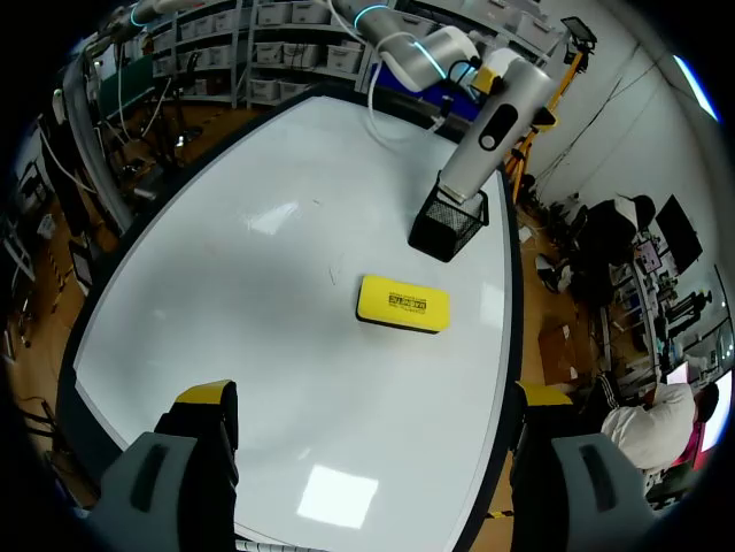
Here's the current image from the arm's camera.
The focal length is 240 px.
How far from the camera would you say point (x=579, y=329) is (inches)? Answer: 57.8 inches
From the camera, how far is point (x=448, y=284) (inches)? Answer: 13.1 inches
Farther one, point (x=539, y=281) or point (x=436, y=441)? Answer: point (x=539, y=281)
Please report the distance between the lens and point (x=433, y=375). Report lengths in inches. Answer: 10.4 inches
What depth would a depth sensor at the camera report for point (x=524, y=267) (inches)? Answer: 62.3 inches
